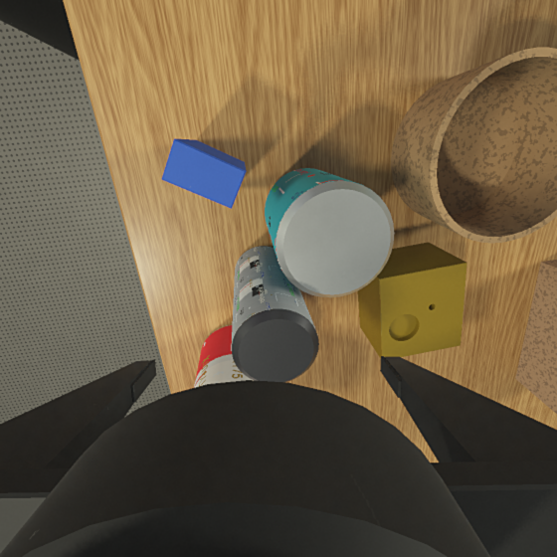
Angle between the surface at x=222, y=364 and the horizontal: 90°
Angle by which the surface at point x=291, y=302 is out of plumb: 0°
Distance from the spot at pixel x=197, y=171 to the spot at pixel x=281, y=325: 100 mm
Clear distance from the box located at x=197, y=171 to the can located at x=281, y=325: 55 mm
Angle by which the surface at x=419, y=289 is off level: 0°
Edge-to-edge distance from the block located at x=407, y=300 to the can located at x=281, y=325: 66 mm
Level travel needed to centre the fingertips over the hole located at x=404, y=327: 148 mm
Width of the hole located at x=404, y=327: 27 mm
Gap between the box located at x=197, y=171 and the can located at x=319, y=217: 29 mm
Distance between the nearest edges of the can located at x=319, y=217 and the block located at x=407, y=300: 31 mm
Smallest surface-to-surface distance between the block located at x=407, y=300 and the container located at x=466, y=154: 20 mm
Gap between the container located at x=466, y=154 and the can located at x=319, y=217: 44 mm
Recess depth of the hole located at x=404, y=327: 5 mm
